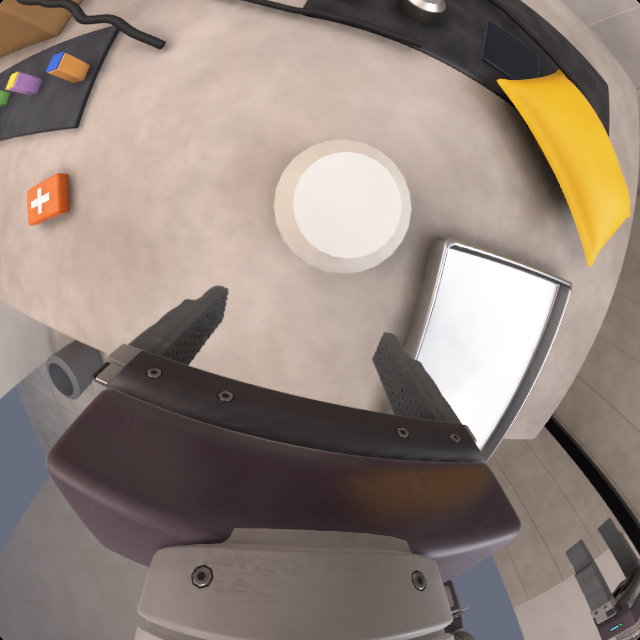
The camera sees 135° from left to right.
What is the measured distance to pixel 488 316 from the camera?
327 millimetres

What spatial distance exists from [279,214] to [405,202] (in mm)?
87

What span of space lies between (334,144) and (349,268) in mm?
88

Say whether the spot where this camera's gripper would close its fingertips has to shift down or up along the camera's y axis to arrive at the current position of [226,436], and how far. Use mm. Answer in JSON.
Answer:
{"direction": "down", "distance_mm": 21}

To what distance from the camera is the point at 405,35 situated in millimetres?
177

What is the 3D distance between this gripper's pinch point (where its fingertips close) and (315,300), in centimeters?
13.6

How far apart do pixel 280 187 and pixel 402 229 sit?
0.291 feet

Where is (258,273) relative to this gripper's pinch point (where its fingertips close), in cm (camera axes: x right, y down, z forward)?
(-6.0, -5.8, 11.8)

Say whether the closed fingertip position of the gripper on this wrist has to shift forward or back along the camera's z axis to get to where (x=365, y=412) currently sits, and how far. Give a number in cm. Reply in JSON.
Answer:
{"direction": "back", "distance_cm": 10.9}

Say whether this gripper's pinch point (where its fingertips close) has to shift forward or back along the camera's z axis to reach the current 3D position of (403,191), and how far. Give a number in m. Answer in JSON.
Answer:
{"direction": "back", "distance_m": 0.022}

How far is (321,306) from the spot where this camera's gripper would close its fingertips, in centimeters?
13.8

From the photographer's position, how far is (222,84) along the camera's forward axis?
21.5cm

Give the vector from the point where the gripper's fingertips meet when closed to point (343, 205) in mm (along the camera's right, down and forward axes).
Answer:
(26, -76, -26)

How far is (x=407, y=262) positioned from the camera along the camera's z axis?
0.305 m

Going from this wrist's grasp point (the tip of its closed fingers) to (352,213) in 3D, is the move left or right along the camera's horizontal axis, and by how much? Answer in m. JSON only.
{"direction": "right", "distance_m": 0.032}

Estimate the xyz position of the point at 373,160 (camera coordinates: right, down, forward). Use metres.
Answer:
(0.034, -0.101, 0.149)

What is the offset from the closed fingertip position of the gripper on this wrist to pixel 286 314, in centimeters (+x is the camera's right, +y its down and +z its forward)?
(-2.9, -1.1, 13.8)

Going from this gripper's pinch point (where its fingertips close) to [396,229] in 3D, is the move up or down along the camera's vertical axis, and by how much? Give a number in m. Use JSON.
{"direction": "up", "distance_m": 0.064}

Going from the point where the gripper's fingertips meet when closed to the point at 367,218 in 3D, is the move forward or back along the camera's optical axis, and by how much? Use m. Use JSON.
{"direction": "back", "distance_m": 0.022}

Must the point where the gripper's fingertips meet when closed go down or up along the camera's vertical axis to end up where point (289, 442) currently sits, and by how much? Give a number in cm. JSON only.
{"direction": "down", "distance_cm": 2.4}
